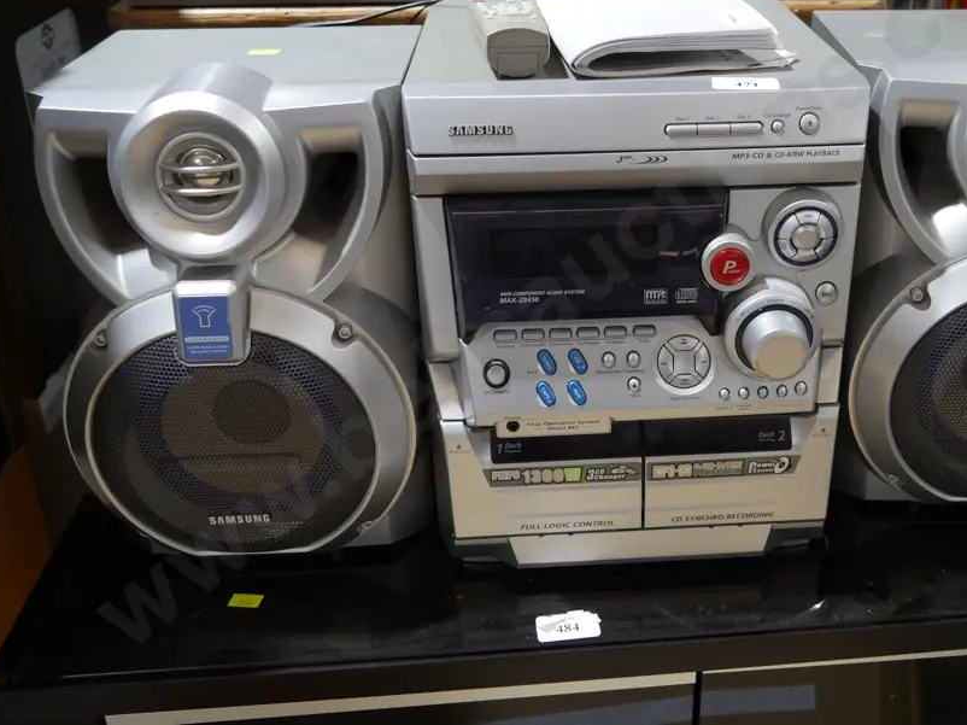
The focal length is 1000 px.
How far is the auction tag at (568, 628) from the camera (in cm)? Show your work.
Opposite edges: (535, 629), (601, 622)
True span ≈ 4.2 cm
Span in pixels = √((601 − 535)² + (629 − 622)²) = 66 px
Depth = focal length × true span / span in pixels = 1000 × 4.2 / 66 = 63.6 cm
